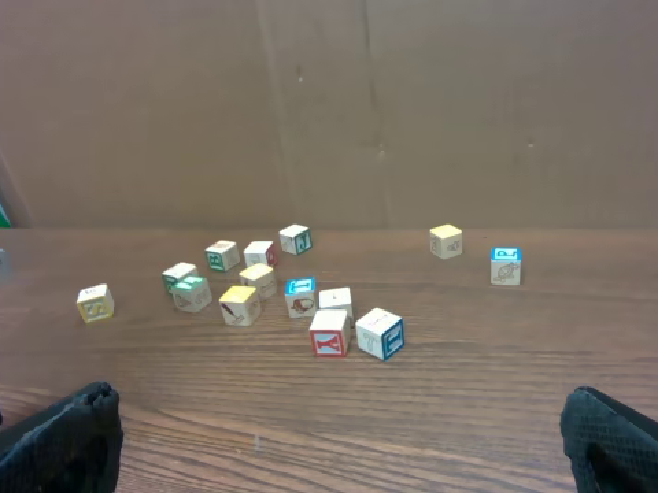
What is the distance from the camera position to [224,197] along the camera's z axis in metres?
0.74

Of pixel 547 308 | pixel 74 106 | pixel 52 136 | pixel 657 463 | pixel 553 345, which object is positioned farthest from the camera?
pixel 52 136

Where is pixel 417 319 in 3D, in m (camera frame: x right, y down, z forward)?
(0.087, 0.072, 0.432)

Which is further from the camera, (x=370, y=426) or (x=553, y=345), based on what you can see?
(x=553, y=345)

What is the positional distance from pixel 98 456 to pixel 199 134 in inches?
26.40

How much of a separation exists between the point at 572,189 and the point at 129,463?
0.55 metres

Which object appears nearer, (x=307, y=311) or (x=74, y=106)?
(x=307, y=311)

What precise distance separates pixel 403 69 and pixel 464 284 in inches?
10.88

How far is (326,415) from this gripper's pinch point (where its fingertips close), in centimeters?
26.4

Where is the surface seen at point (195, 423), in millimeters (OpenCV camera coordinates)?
(-105, 140, 355)

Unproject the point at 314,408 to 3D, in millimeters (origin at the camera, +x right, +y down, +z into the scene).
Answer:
(-11, 127, 349)

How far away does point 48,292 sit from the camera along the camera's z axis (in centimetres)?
61.9

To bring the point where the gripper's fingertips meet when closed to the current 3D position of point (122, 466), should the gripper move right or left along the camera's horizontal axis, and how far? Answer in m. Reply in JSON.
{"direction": "left", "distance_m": 0.154}

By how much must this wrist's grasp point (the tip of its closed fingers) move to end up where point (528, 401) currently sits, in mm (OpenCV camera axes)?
(142, 80, 224)

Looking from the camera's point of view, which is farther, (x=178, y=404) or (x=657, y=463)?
(x=178, y=404)

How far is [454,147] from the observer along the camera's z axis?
0.57 metres

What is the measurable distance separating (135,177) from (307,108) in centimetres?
36.9

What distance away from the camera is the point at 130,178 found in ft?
2.65

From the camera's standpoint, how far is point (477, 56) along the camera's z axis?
0.51 metres

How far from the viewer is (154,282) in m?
0.60

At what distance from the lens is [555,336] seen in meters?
0.38

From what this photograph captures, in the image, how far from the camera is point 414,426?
31.7 cm

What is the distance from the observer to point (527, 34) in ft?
1.60

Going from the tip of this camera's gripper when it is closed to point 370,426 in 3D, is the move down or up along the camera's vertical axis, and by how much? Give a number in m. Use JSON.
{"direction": "down", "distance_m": 0.097}

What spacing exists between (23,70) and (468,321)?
84.8cm

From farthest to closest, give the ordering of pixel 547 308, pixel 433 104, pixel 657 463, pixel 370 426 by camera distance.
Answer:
pixel 433 104, pixel 547 308, pixel 370 426, pixel 657 463

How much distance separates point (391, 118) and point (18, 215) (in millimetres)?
872
